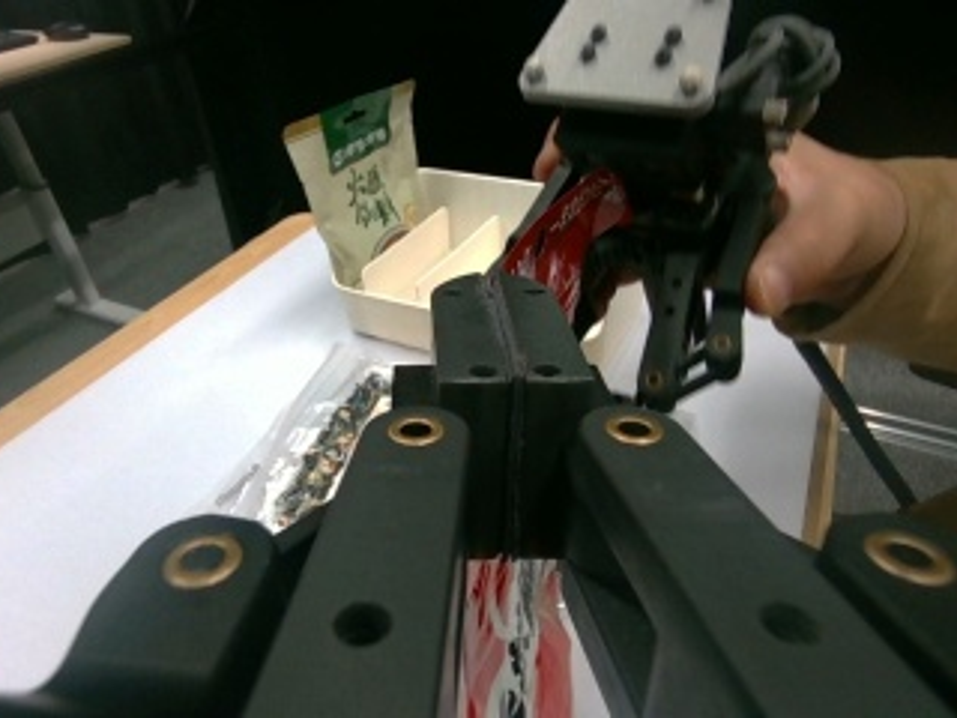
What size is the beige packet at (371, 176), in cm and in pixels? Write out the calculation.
True size ~ 11.7 cm
Edges: (344, 101), (394, 239)
Size in the image = sqrt((394 - 344)**2 + (239 - 101)**2) = 147 px
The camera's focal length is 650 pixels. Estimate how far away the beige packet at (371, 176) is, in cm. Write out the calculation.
Depth = focal length * true size / size in the image = 650 * 11.7 / 147 = 51.7 cm
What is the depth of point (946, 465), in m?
1.285
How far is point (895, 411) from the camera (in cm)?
141.0
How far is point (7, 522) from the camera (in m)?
0.407
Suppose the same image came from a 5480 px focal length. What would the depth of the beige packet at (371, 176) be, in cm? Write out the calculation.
Depth = focal length * true size / size in the image = 5480 * 11.7 / 147 = 436.2 cm
